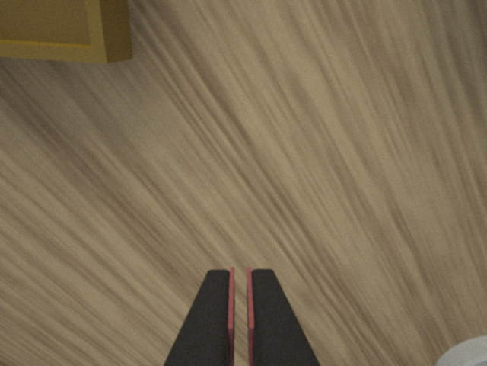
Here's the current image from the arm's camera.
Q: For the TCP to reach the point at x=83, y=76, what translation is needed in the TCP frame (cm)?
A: The fingertips will meet the point at x=83, y=76 after a gripper-frame move of 9.5 cm to the left, 4.3 cm up and 12.8 cm forward.
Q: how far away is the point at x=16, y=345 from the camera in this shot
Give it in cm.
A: The point at x=16, y=345 has a depth from the camera of 27.9 cm.
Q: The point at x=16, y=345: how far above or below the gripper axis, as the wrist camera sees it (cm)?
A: Relative to where the jaws point in the wrist view, the point at x=16, y=345 is 19.4 cm down.
